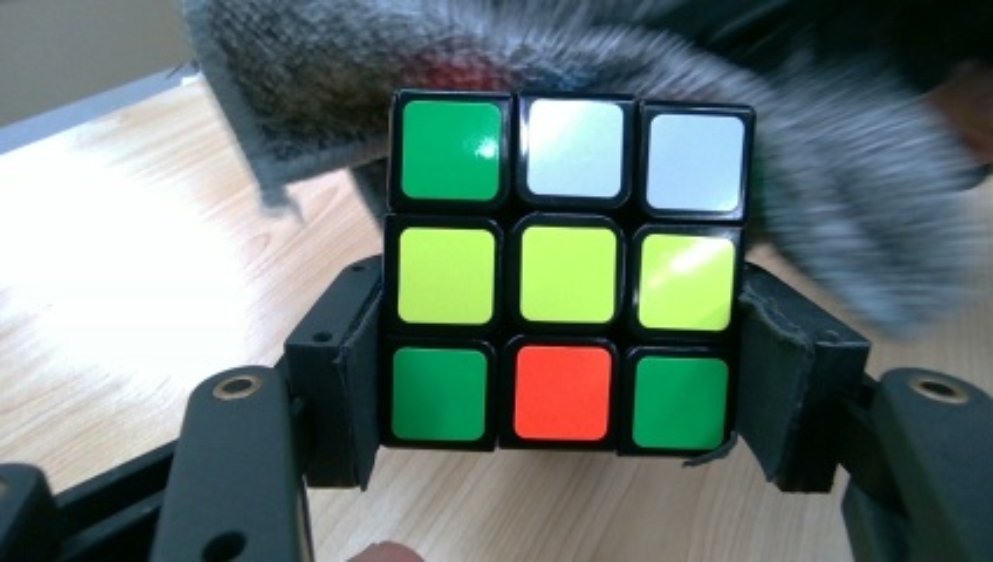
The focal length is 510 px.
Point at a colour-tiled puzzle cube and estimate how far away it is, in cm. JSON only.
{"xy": [570, 195], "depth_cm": 8.2}
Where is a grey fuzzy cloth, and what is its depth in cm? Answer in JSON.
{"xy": [867, 169], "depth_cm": 10.6}
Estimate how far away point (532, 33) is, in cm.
10.1
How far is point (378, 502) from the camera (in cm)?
16.0
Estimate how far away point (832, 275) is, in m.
0.11
